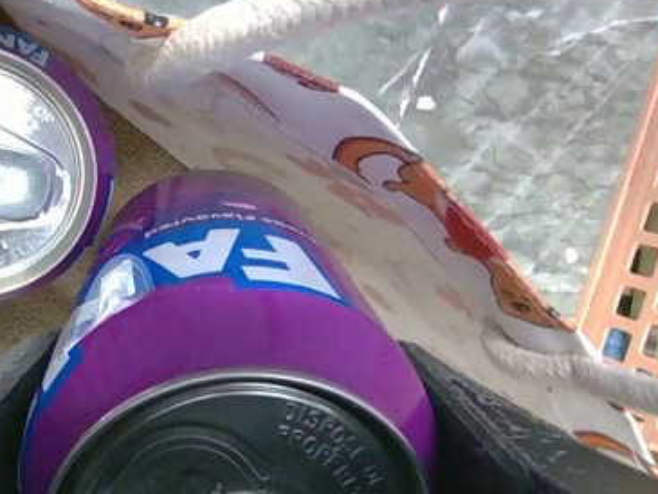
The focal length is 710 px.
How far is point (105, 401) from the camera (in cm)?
9.7
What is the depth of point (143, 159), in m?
0.266
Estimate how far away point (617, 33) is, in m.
0.327
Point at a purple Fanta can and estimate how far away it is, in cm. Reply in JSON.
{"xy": [229, 442], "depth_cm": 9.7}
